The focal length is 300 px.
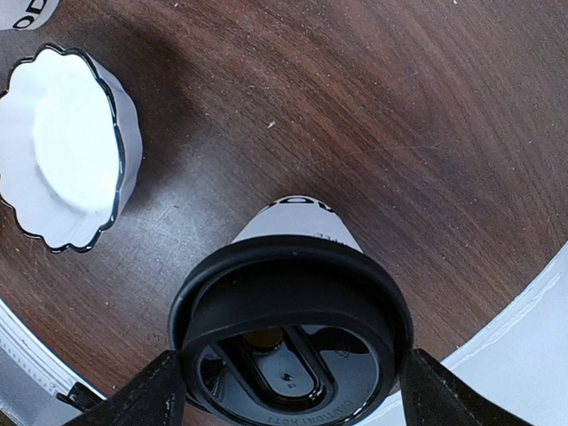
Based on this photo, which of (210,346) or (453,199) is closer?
(210,346)

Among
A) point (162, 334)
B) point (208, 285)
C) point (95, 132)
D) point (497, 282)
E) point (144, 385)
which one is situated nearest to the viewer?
point (144, 385)

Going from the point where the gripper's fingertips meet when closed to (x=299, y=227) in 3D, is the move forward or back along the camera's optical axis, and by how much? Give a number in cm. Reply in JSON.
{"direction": "forward", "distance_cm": 2.5}

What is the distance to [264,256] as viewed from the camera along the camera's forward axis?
8.5 centimetres

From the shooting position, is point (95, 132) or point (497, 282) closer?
point (95, 132)

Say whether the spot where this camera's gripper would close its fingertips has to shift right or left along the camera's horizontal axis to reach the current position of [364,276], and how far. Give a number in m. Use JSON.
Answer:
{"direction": "right", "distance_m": 0.020}

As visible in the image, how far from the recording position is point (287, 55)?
0.545ft

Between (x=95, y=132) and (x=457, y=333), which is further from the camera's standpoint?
(x=457, y=333)

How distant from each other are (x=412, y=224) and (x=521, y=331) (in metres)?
0.198

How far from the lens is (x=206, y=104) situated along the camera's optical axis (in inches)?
7.00

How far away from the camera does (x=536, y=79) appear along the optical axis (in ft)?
0.507

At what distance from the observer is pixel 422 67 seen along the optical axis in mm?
162

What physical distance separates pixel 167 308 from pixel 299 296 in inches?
7.61

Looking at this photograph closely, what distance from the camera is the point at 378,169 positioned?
0.606 feet

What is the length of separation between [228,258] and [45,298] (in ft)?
0.991

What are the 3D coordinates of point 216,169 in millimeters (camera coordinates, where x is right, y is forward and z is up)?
(-47, 190, 27)

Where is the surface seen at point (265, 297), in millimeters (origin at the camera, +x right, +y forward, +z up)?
(-6, 78, -23)

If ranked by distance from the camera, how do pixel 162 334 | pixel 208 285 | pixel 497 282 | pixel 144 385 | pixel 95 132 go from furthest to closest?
pixel 162 334 → pixel 497 282 → pixel 95 132 → pixel 208 285 → pixel 144 385

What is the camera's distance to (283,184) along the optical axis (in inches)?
7.53

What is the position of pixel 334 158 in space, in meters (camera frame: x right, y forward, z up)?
(0.028, 0.184, 0.032)

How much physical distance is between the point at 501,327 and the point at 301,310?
0.300m

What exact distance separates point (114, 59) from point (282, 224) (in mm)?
172

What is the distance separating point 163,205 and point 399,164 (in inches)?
6.39

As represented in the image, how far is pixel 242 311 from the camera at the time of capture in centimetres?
7.6

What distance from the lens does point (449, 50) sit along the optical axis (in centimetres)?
15.7

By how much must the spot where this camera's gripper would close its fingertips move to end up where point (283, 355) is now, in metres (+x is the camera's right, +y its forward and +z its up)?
(-0.003, -0.007, 0.010)

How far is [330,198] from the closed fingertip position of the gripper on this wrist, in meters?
0.121
